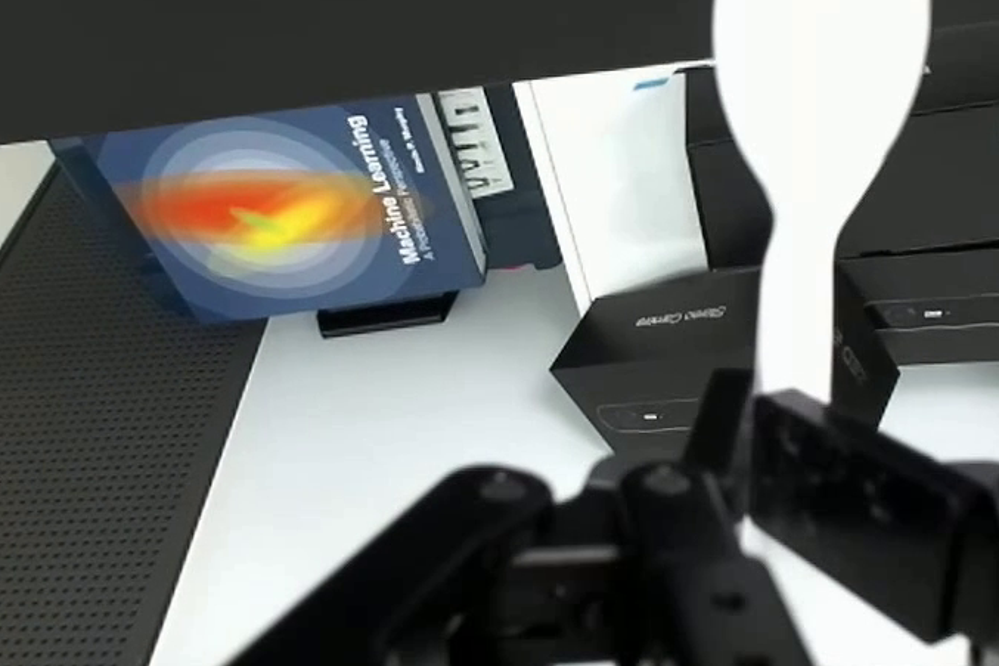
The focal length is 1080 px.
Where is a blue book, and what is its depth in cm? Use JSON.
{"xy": [297, 210], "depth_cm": 78.8}
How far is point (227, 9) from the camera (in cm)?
41.5
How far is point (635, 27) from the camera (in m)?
0.411
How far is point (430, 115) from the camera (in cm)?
74.7
